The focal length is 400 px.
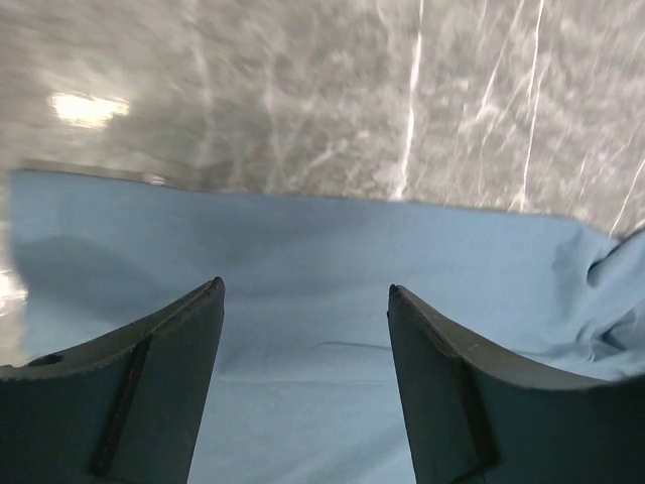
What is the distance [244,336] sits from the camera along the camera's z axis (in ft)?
0.777

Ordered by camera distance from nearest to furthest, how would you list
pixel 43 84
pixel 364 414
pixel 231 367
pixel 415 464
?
pixel 415 464
pixel 43 84
pixel 231 367
pixel 364 414

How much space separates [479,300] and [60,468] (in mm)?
297

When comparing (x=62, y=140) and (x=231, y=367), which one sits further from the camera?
(x=231, y=367)

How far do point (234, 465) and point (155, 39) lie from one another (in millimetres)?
253

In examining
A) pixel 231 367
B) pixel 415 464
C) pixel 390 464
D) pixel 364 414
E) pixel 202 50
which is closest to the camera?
pixel 415 464

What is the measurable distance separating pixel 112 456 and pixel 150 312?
0.149 meters

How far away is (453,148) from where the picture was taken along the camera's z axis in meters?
0.262

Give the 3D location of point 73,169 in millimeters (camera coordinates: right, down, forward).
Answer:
(-115, -35, 181)

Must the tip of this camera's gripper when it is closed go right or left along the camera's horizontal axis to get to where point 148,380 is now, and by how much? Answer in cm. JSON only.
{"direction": "left", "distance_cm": 3.2}

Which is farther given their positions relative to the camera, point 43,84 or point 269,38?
point 269,38

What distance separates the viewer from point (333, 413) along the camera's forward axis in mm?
279

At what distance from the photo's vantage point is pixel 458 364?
76 mm

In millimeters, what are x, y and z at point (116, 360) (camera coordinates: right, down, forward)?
(-39, 22, 75)

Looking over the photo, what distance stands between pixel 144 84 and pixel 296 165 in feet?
0.280

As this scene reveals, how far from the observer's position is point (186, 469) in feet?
0.370

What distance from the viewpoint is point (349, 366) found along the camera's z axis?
10.80 inches

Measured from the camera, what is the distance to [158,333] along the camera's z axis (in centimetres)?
9.3

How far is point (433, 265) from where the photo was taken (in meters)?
0.281

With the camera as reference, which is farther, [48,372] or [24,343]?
[24,343]

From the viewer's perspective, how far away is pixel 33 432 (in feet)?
0.182

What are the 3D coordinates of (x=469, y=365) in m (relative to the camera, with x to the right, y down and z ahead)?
(0.028, 0.023, 0.074)

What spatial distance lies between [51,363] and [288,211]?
16.3 centimetres

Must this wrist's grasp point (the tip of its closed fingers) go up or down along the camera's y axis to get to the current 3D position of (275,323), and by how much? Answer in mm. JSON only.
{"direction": "down", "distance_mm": 31}

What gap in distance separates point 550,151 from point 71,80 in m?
0.313

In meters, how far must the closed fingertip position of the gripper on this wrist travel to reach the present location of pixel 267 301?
0.093

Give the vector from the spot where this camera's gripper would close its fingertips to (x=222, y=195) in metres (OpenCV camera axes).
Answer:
(-0.047, -0.044, 0.061)
